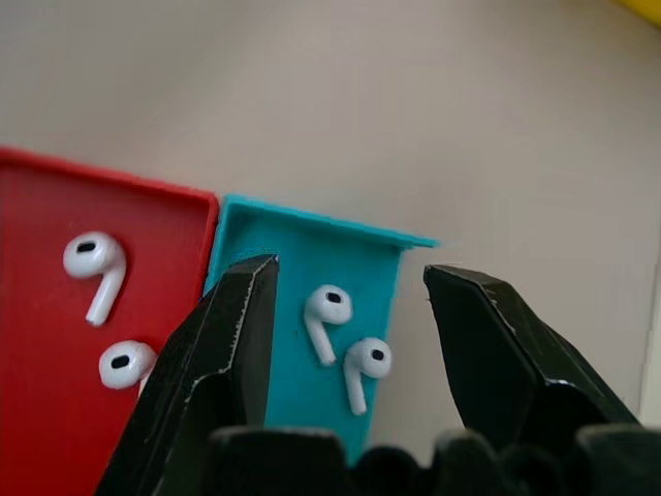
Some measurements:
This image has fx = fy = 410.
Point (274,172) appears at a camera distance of 14 cm.
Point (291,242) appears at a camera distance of 14 cm.
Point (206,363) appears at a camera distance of 6 cm.
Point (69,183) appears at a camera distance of 13 cm.
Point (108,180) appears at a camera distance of 13 cm.
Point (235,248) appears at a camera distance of 14 cm.
